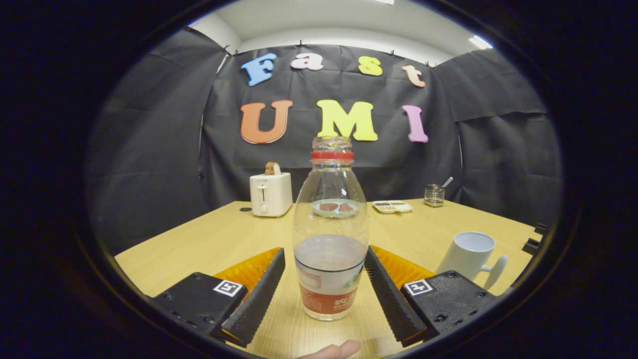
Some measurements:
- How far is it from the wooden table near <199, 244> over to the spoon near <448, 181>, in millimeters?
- 917 millimeters
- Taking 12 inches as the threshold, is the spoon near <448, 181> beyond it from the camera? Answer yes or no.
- Yes
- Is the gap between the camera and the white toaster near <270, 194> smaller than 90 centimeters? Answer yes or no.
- Yes
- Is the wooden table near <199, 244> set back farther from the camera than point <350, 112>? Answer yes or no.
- No
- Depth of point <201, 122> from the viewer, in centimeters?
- 71.7 centimeters
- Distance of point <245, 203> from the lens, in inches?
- 28.9 inches
